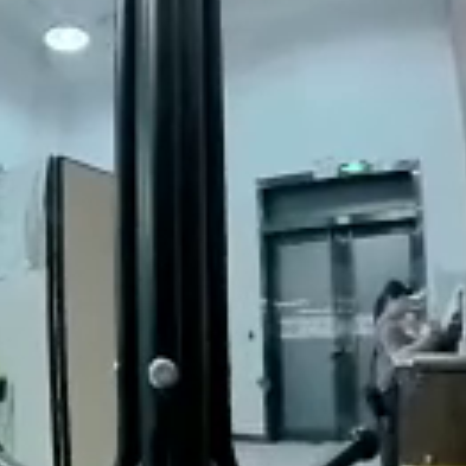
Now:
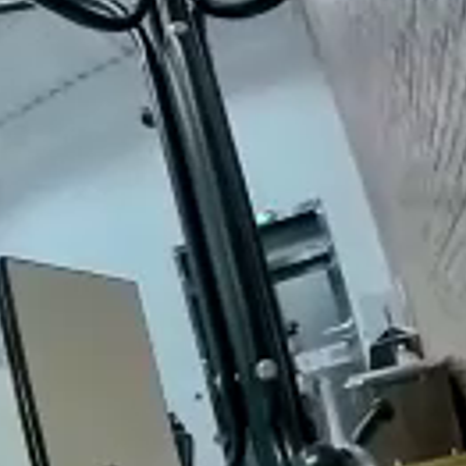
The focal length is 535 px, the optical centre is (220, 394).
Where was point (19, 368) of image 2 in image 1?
[56, 273]
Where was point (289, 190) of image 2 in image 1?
[391, 144]
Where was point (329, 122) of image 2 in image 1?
[444, 81]
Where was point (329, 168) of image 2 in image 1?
[434, 129]
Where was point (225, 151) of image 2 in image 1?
[188, 42]
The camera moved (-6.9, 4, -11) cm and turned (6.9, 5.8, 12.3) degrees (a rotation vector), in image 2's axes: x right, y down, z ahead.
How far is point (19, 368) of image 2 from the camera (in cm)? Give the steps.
In image 1: (56, 273)
Lens distortion: too large to triangulate
Depth by eye ≈ 178.3 cm
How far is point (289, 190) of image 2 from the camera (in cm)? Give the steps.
In image 1: (391, 144)
Lens distortion: too large to triangulate
Depth by eye ≈ 506.0 cm
